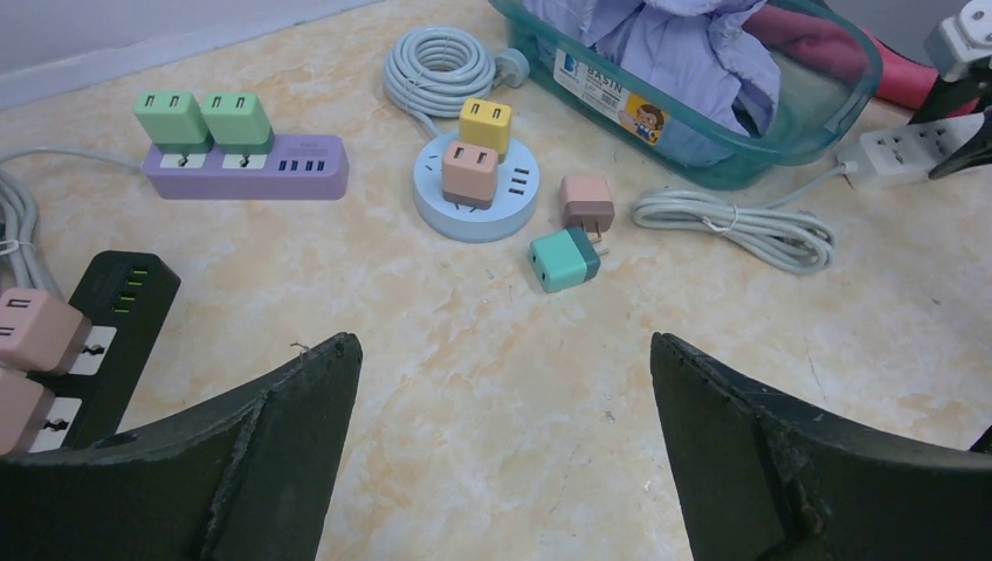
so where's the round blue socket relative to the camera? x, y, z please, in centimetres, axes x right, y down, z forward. (-2.8, -4.5, 40.9)
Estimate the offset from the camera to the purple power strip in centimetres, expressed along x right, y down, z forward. (-16.9, -8.8, 41.8)
